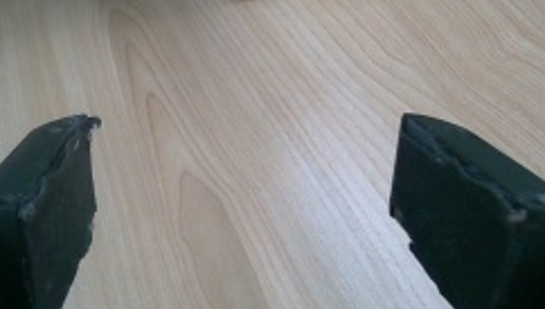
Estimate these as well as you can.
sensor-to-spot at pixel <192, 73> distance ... 27.3 cm
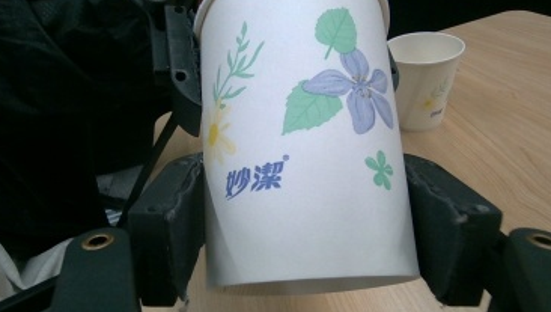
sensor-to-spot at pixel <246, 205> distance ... 7.6 cm
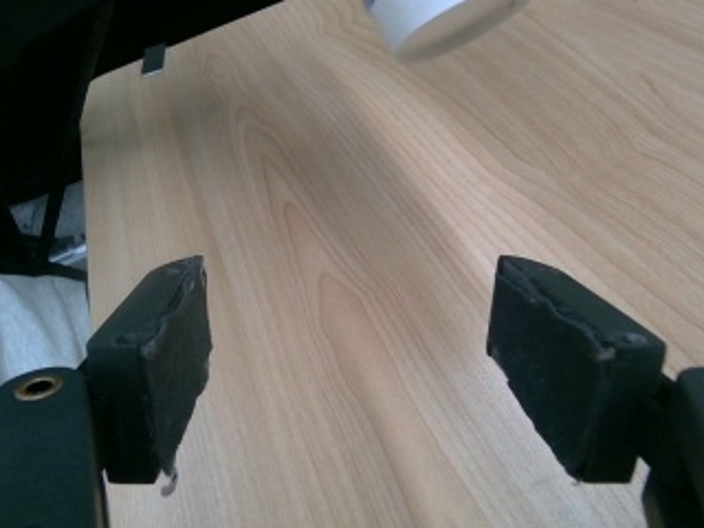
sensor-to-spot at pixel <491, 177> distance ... 26.7 cm
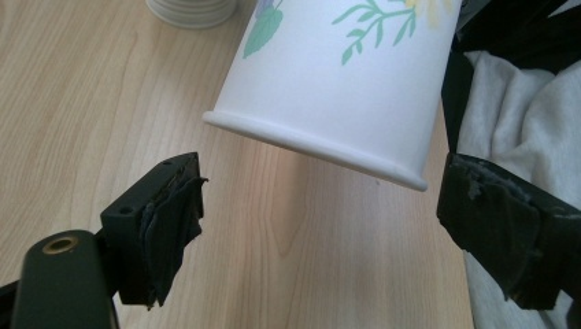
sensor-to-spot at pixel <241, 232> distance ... 18.1 cm
